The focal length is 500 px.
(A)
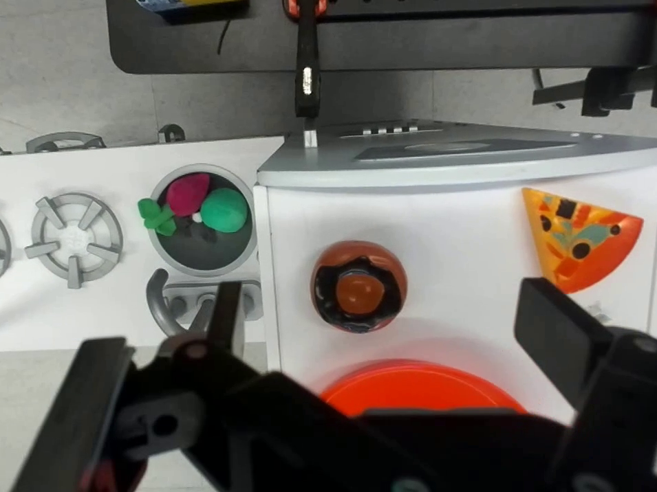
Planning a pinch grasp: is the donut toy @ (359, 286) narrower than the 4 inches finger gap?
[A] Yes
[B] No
[A] Yes
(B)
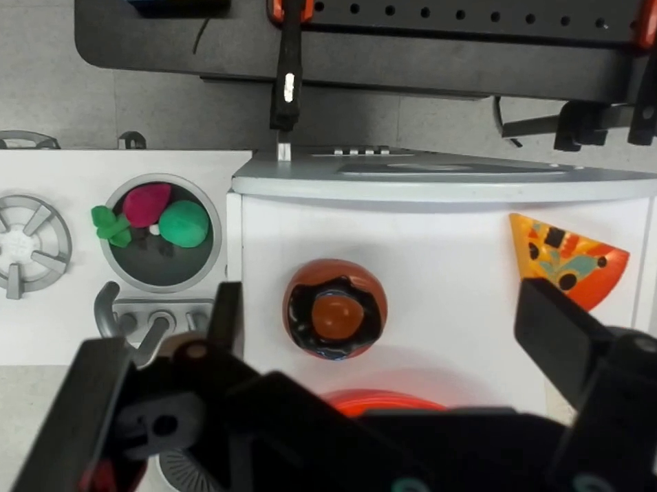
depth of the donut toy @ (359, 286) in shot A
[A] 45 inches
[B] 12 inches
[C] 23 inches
[B] 12 inches
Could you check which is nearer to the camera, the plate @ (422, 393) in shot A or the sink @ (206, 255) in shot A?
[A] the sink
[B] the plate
[B] the plate
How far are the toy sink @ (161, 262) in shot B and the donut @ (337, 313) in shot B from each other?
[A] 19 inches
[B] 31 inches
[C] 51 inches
[A] 19 inches
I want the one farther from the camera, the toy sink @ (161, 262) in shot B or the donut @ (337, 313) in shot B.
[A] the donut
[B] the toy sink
[B] the toy sink
